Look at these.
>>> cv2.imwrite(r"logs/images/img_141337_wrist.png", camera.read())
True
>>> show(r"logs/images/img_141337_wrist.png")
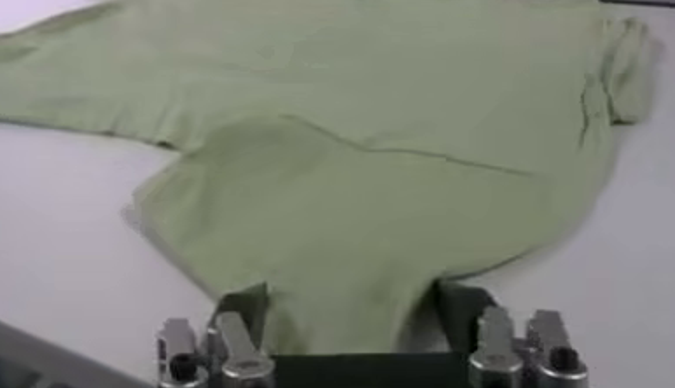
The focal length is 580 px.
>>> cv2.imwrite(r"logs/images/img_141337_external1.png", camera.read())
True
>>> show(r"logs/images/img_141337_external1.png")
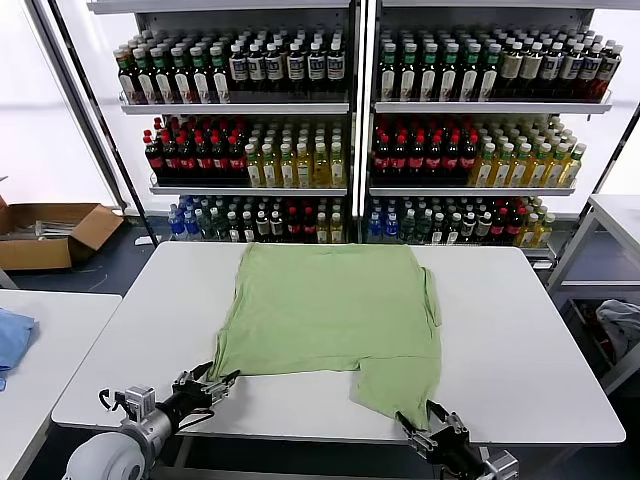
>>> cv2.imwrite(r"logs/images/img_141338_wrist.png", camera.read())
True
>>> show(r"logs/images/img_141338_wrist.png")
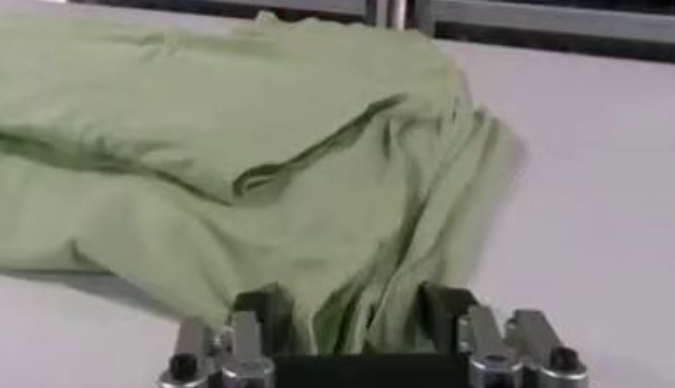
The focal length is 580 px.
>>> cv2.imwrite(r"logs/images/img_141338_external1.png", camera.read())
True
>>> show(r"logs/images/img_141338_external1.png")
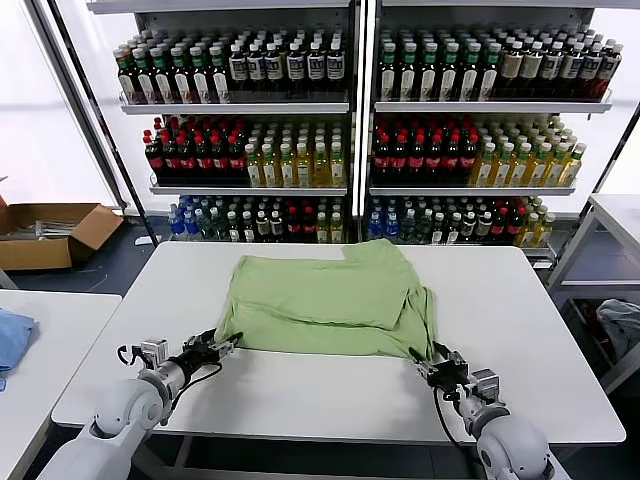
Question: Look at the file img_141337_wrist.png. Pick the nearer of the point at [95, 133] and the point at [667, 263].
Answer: The point at [667, 263]

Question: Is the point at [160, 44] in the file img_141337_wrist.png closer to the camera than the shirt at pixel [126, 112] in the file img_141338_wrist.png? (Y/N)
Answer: N

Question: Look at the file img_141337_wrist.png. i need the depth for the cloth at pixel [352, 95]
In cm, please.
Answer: 41.0 cm

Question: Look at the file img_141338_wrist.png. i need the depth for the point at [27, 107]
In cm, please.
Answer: 39.4 cm

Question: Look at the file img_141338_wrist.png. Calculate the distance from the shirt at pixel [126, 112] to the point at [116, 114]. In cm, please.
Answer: 0.7 cm

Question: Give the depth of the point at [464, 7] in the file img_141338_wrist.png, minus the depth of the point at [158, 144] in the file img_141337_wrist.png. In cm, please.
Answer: 59.6 cm

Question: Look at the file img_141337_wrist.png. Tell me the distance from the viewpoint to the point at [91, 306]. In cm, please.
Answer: 23.5 cm

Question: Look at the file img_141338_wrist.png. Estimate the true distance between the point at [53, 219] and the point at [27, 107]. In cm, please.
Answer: 13.9 cm

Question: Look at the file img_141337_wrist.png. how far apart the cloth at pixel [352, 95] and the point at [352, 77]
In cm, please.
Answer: 3.9 cm

